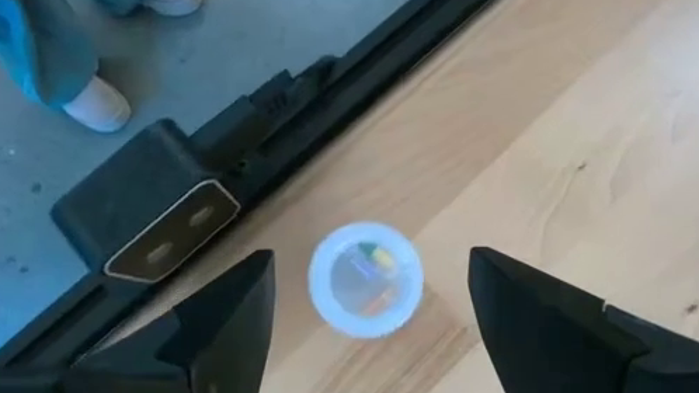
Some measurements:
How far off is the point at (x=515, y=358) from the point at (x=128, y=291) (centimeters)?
The direct distance between the point at (x=128, y=291) and the point at (x=515, y=358) works out to 14.8 centimeters.
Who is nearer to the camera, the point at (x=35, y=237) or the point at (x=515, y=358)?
In the depth comparison of the point at (x=35, y=237) and the point at (x=515, y=358), the closer one is the point at (x=515, y=358).
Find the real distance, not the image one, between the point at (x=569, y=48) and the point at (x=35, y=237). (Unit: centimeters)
The vector from the point at (x=569, y=48) to the point at (x=35, y=237) has a length of 87.9 centimeters.
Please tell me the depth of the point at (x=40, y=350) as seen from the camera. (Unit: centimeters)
The distance between the lens and the point at (x=40, y=350) is 17.1 centimeters.
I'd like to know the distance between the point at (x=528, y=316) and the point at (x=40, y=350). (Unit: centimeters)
From the point at (x=528, y=316) to the point at (x=40, y=350) it is 18.1 centimeters.
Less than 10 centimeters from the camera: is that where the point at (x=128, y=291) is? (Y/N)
N
